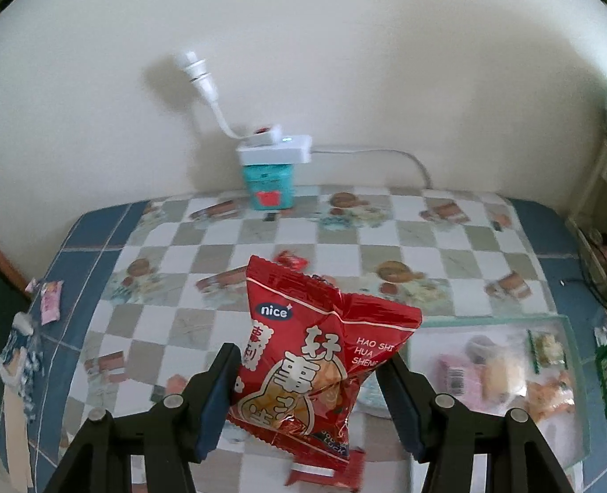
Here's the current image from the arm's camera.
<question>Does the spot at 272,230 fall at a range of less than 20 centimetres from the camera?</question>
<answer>Nope.</answer>
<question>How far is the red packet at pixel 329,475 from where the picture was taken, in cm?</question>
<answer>19.0 centimetres.</answer>
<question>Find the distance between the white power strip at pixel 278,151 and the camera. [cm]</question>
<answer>40.7 centimetres.</answer>
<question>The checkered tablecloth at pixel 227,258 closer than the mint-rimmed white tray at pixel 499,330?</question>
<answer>Nope.</answer>
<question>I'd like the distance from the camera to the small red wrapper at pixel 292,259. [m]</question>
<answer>0.388 metres.</answer>
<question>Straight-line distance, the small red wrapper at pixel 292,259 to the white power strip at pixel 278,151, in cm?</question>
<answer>17.1 centimetres.</answer>
